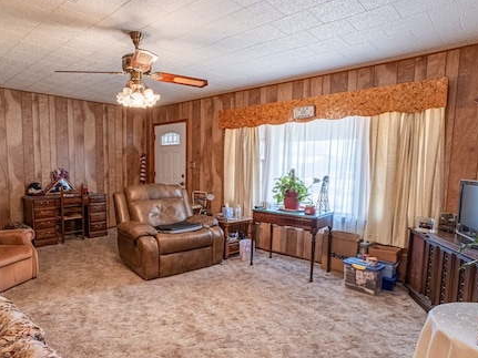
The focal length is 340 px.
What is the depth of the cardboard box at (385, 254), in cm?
362.9
